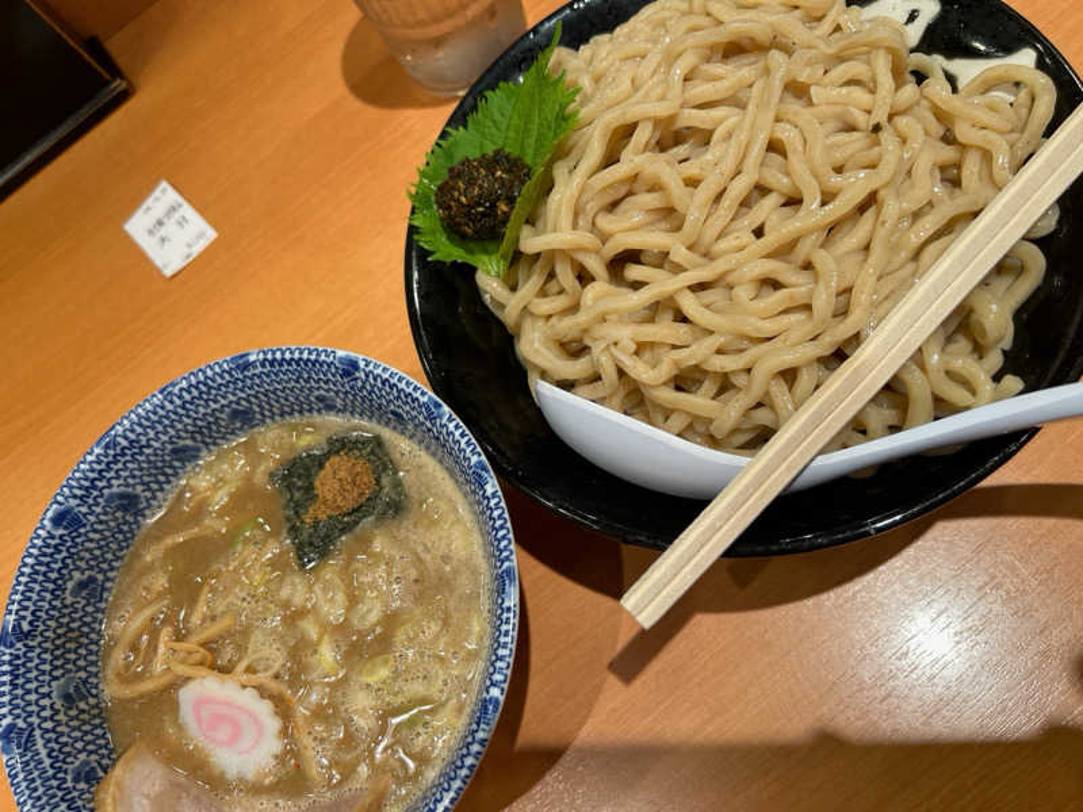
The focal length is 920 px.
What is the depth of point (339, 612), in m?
0.270
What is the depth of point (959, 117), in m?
0.283
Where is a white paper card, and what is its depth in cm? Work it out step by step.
Pixel: (169, 229)
Opposite edges: (146, 199), (192, 259)
Span in pixels = sqrt((192 - 146)^2 + (259 - 199)^2) = 76 px
Real span: about 3.2 cm
Distance from the camera = focal length * real span / span in pixels = 920 * 3.2 / 76 = 38.7 cm
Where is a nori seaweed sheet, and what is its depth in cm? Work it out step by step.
Pixel: (305, 494)
Opposite edges: (287, 533), (386, 452)
Span in pixels = sqrt((386 - 287)^2 + (533 - 452)^2) = 128 px
Real span: about 3.8 cm
Distance from the camera = focal length * real span / span in pixels = 920 * 3.8 / 128 = 27.3 cm
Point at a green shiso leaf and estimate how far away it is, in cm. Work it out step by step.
Pixel: (490, 131)
Opposite edges: (436, 259), (558, 23)
Span in pixels = sqrt((558 - 436)^2 + (259 - 23)^2) = 266 px
Real span: about 8.5 cm
Distance from the camera = focal length * real span / span in pixels = 920 * 8.5 / 266 = 29.4 cm
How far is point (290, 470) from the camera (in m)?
0.285
